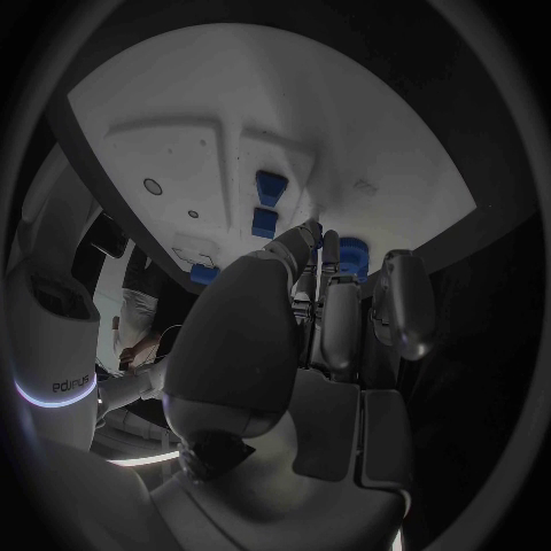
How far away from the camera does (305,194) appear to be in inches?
4.96

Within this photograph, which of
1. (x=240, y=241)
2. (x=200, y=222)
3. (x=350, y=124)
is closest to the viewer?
(x=350, y=124)

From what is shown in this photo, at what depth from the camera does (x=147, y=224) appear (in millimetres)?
199

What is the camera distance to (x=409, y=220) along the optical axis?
12.0 cm

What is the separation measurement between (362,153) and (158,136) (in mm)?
143

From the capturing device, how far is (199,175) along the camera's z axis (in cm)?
10.9

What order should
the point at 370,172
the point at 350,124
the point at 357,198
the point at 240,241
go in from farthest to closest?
the point at 240,241, the point at 357,198, the point at 370,172, the point at 350,124

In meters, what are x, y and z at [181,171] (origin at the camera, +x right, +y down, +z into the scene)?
(-0.080, -0.070, 0.106)

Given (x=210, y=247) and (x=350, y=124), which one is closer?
(x=350, y=124)

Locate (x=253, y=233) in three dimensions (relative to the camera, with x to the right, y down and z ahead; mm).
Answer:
(-23, -31, 141)

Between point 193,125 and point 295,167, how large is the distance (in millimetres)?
72

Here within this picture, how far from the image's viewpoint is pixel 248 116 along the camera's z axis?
7.7 centimetres

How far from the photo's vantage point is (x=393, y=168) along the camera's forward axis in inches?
3.34

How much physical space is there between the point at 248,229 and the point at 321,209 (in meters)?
0.079

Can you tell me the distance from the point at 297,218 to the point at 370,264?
128mm

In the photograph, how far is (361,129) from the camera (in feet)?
0.235

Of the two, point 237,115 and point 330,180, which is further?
point 330,180

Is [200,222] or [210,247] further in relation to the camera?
[210,247]

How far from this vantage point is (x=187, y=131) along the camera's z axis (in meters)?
0.076

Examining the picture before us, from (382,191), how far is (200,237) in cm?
23.0

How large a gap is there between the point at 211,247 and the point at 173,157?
134 mm

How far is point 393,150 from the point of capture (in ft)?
0.246

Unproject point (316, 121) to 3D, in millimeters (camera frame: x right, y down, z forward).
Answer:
(23, -74, 75)
